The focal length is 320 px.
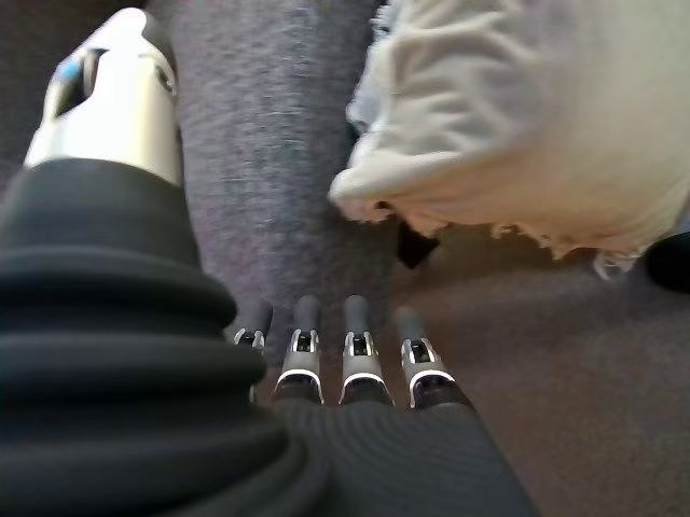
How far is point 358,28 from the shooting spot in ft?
0.71

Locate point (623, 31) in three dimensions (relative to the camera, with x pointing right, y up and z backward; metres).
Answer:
(0.185, 0.139, -0.185)

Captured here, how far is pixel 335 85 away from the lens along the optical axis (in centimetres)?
22.0

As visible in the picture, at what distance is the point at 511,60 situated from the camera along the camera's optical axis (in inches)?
6.73

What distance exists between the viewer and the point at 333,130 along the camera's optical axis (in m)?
0.22

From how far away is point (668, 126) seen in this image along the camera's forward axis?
24.7 cm

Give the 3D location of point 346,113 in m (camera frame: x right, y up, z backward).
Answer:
(0.021, 0.103, -0.222)

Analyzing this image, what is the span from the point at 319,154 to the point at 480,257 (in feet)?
1.26

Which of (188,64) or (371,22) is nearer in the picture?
(371,22)

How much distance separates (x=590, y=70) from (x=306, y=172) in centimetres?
18.2

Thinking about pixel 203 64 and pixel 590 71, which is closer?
pixel 590 71

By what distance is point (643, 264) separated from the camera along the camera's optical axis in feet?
1.25

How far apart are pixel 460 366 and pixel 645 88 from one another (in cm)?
42.9

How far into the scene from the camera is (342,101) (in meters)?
0.22

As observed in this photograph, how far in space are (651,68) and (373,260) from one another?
0.761 ft

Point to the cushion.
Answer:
[528,120]

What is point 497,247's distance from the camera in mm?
489
